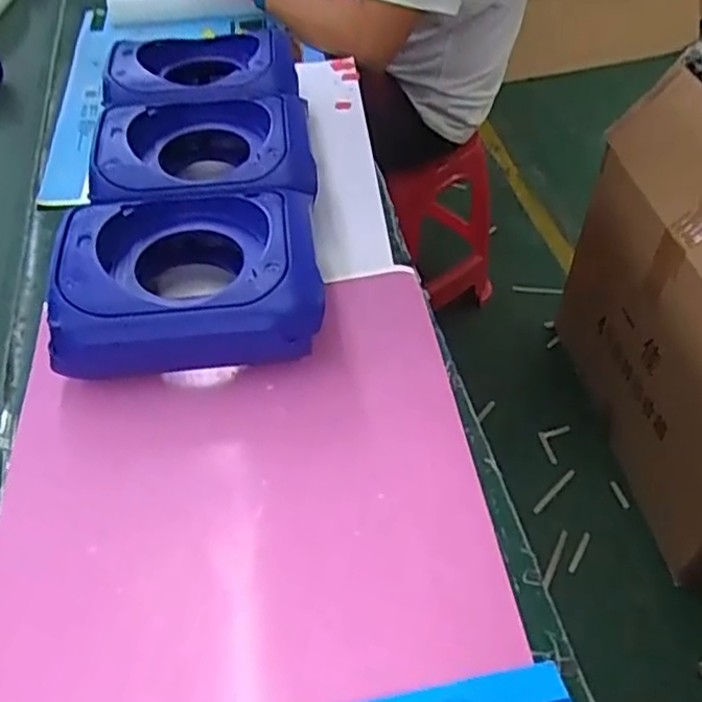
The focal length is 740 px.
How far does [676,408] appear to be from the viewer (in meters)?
1.199

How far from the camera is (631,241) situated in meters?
1.273

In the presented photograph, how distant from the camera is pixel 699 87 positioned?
1115 millimetres

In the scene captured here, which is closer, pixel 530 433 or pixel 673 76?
pixel 673 76

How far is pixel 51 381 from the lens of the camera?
618 mm

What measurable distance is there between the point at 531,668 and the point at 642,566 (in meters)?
0.923

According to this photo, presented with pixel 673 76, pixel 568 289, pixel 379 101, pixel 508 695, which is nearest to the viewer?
pixel 508 695

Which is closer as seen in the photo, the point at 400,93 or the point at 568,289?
the point at 400,93

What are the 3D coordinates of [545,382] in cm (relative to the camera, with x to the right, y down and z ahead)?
(41.0, 6.7, 155.9)

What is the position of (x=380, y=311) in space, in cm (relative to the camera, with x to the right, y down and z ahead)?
(2.8, -3.7, 69.1)

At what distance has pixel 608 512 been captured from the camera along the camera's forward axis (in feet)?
4.451

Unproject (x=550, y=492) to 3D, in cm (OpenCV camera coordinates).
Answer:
(36.9, 26.3, 137.5)

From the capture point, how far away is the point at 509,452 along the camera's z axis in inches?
56.66

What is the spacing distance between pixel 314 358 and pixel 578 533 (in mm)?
867

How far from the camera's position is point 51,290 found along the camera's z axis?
0.578m

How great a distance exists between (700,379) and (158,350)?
858mm

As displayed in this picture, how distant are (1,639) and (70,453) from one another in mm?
139

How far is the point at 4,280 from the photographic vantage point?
0.720 metres

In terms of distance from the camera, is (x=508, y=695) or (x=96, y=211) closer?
(x=508, y=695)

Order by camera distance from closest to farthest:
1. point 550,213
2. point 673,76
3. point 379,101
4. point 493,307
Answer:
point 673,76
point 379,101
point 493,307
point 550,213

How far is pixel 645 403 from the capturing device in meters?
1.289

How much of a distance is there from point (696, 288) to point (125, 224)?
807mm

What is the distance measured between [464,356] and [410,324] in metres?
0.945
